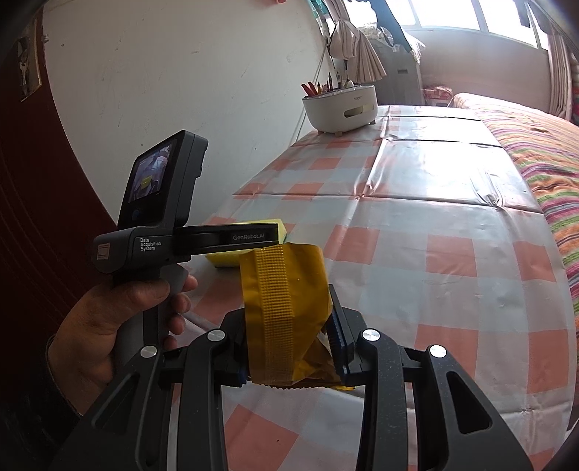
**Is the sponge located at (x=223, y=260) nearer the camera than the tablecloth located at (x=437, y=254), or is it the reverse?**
the tablecloth

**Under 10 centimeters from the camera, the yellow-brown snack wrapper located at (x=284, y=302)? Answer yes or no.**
yes

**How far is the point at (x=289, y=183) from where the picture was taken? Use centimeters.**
41.0 centimeters

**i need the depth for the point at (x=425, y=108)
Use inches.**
24.3 inches

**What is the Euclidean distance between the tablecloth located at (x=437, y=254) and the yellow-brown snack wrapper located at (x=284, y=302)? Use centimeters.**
18.8 centimeters

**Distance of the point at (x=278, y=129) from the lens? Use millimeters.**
869 millimeters

